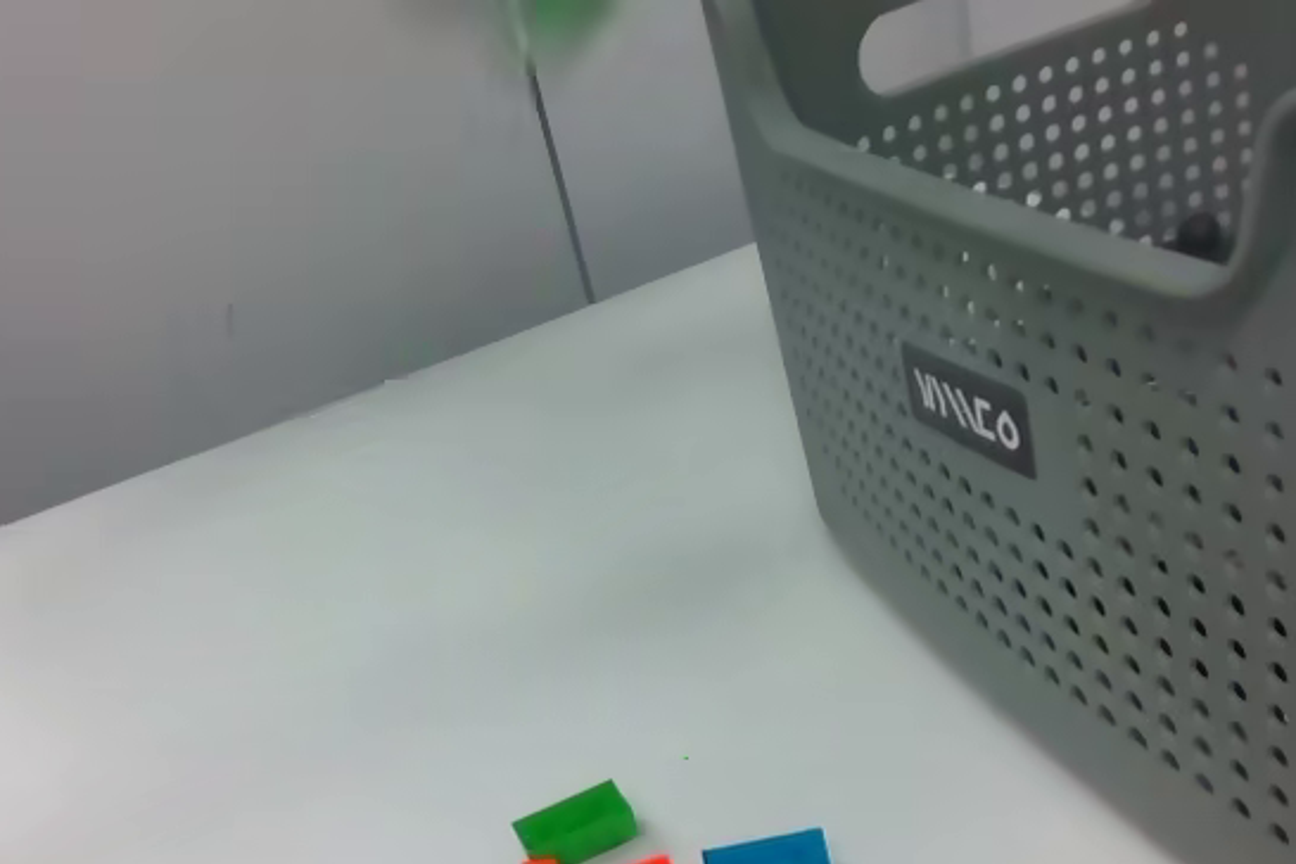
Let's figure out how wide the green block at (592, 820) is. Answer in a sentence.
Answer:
The green block at (592, 820) measures 17 mm across.
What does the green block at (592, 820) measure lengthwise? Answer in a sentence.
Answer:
The actual length of the green block at (592, 820) is close to 32 mm.
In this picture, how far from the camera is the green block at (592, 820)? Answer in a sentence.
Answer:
From where the picture was taken, the green block at (592, 820) is about 395 mm away.
